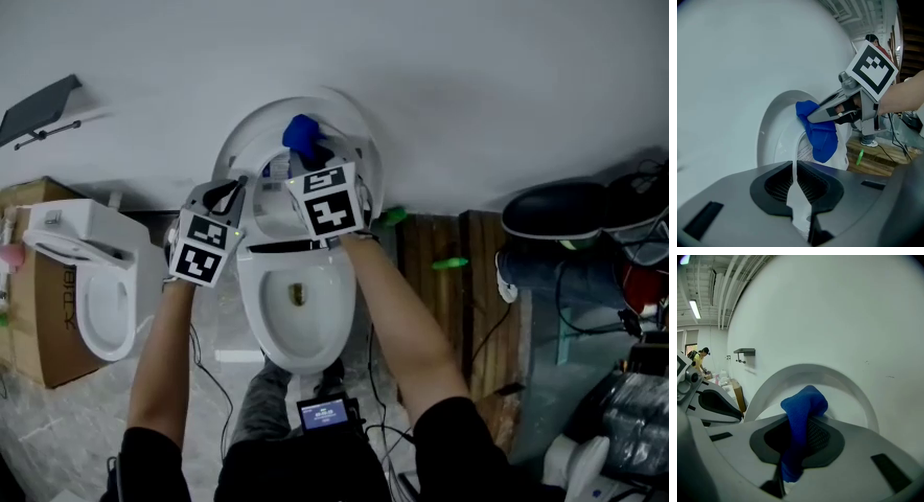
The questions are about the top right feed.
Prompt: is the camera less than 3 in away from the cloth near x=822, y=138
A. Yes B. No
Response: B

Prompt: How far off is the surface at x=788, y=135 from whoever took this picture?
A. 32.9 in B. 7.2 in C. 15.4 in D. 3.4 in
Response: B

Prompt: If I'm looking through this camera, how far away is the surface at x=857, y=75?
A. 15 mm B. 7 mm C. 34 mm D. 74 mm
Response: D

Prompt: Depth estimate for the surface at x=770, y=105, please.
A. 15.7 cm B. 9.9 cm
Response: A

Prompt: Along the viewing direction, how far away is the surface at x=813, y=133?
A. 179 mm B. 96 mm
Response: A

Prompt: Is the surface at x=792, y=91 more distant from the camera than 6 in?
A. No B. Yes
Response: B

